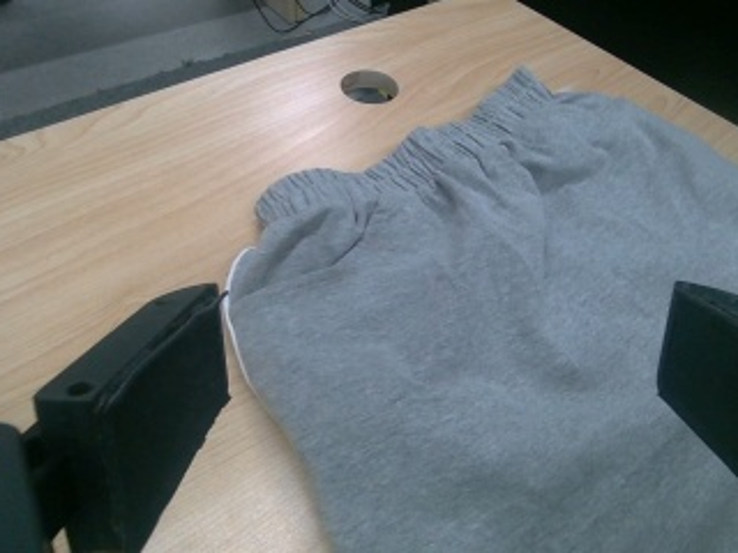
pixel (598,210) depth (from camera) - 34.5 cm
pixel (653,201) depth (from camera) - 34.9 cm
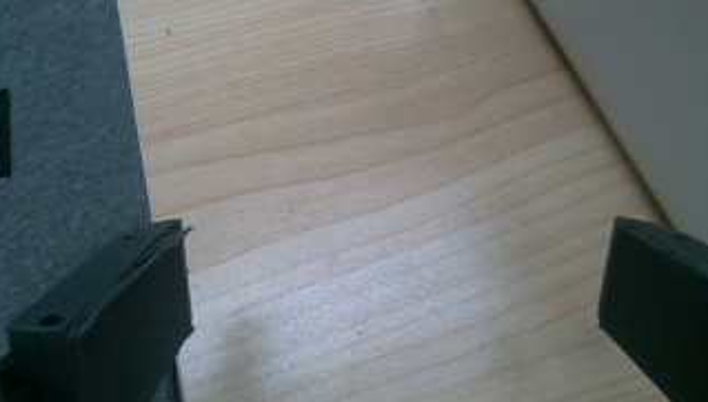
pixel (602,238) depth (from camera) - 13.9 cm
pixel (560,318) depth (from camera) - 12.9 cm
